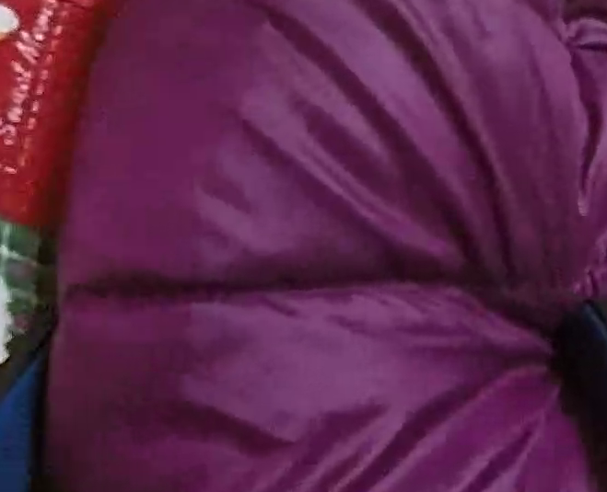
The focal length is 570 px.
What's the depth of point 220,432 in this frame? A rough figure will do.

roughly 73 millimeters

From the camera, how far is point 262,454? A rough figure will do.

roughly 72 millimeters

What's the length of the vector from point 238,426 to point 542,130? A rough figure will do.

roughly 68 millimeters

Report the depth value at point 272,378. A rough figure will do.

roughly 75 millimeters

